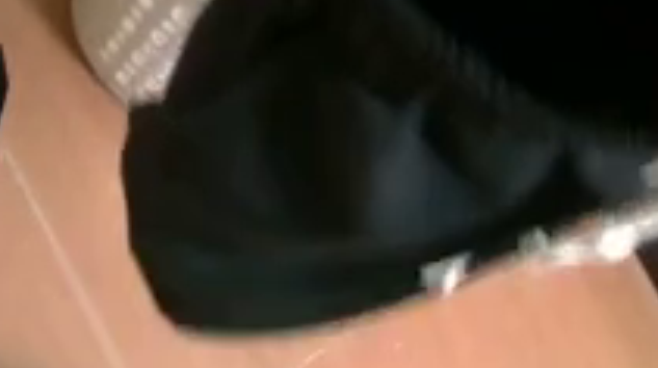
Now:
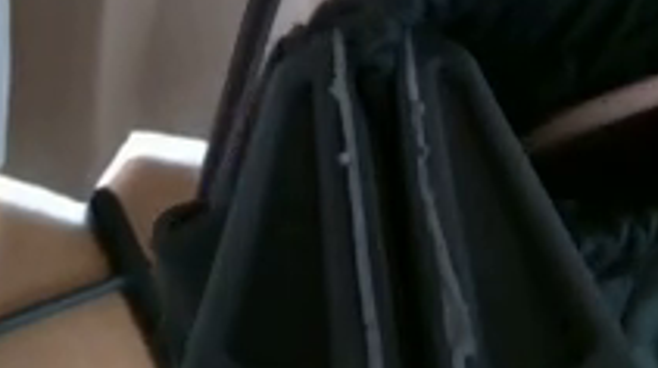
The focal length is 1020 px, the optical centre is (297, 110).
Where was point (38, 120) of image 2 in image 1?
out of view
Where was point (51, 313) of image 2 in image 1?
out of view
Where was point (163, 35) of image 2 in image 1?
out of view
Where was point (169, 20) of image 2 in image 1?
out of view
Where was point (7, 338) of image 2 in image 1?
out of view
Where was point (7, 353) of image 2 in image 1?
out of view
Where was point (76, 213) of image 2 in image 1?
out of view
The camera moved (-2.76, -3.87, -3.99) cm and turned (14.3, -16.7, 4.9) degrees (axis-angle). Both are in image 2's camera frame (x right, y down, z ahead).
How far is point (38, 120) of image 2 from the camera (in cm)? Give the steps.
In image 1: out of view, so can't triangulate
Depth ≈ 109.3 cm
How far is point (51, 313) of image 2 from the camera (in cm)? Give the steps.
In image 1: out of view, so can't triangulate
Depth ≈ 116.7 cm
